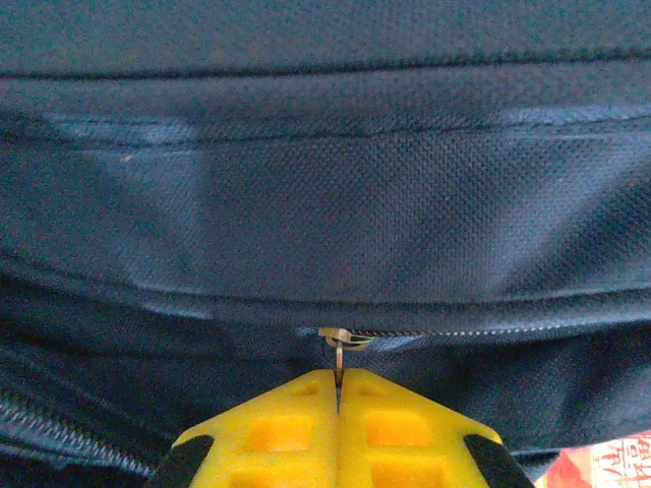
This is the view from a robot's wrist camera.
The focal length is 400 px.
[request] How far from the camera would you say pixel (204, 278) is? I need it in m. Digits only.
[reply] 0.081
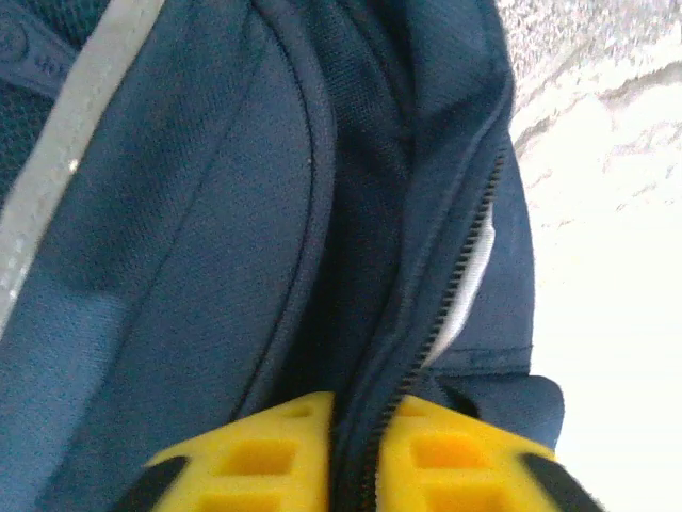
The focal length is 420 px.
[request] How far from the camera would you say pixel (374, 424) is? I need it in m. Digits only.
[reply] 0.071
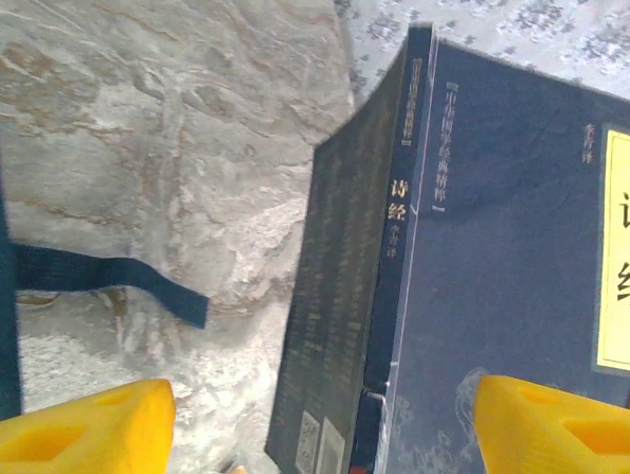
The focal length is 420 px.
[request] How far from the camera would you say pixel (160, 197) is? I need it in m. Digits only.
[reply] 0.288
